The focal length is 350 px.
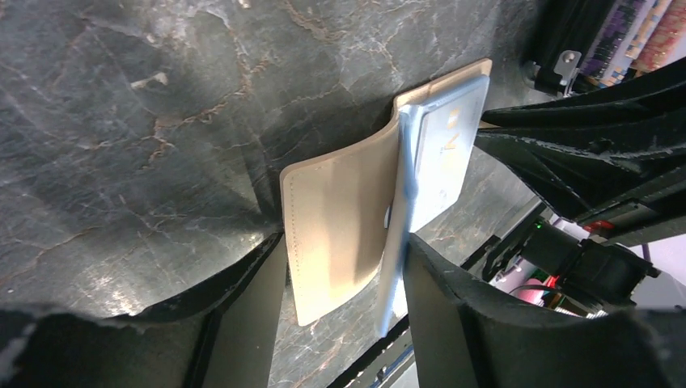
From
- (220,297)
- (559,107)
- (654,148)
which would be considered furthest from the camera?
(559,107)

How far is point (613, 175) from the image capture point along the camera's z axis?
0.580 ft

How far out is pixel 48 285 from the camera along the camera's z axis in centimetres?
10.2

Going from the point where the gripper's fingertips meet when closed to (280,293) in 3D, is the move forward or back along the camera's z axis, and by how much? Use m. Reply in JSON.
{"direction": "back", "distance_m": 0.026}

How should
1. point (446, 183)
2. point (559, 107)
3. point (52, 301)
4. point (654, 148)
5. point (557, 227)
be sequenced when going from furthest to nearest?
point (557, 227) > point (446, 183) > point (559, 107) > point (654, 148) > point (52, 301)

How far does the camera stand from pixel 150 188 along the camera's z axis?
0.355ft

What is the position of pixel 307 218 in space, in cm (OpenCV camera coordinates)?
(-1.8, 1.0, 15.4)

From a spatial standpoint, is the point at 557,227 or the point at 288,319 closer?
the point at 288,319

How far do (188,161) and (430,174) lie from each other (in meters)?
0.14

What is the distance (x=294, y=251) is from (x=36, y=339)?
128mm

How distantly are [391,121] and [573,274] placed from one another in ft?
1.32

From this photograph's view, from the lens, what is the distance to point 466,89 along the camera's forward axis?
7.39 inches

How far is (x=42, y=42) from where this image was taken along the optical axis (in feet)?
0.25

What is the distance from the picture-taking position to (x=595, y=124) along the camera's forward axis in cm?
17.9

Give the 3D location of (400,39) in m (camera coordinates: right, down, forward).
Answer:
(0.022, -0.066, 0.148)

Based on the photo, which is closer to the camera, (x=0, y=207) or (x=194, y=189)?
(x=0, y=207)

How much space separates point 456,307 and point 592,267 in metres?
0.45

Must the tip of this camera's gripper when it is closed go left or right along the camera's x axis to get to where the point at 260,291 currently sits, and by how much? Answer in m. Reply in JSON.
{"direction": "left", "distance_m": 0.022}

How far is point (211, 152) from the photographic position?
0.12 metres

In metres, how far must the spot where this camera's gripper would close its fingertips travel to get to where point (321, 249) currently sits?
0.03

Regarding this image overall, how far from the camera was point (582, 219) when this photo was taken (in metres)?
0.20

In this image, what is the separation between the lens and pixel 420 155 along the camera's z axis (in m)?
0.19

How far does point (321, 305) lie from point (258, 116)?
119 millimetres

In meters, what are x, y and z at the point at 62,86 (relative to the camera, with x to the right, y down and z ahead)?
(-0.067, -0.026, 0.081)

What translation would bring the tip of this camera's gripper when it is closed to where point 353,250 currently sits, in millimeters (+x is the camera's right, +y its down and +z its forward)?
(4, 11, 40)

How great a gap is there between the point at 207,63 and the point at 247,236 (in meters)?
0.07

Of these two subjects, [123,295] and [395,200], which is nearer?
[123,295]
